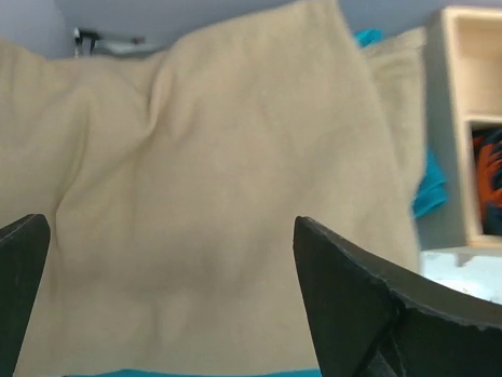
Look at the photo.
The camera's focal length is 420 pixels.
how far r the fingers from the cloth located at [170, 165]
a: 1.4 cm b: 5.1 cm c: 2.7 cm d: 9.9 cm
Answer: d
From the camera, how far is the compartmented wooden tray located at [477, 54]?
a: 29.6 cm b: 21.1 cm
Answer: a
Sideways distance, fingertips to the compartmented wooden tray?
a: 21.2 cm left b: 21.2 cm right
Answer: b
